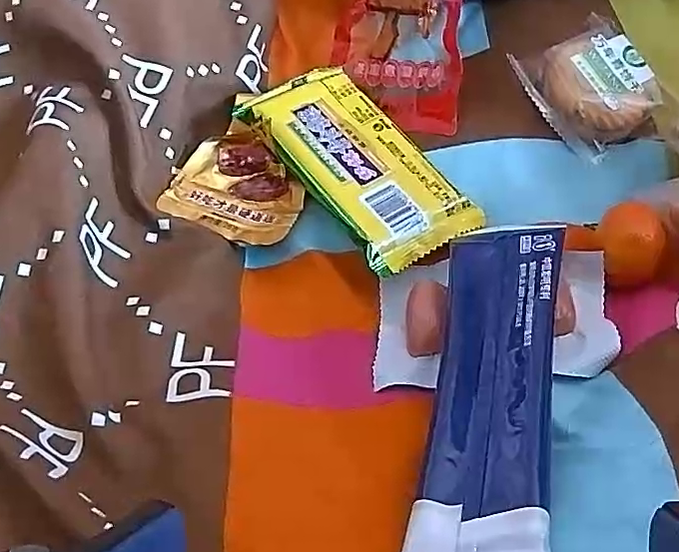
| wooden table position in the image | not found |
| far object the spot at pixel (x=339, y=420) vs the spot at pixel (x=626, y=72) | the spot at pixel (x=626, y=72) |
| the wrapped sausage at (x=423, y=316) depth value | 10.7 inches |
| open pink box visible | no |
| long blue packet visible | yes |
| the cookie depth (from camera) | 12.2 inches |
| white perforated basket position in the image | not in this picture |
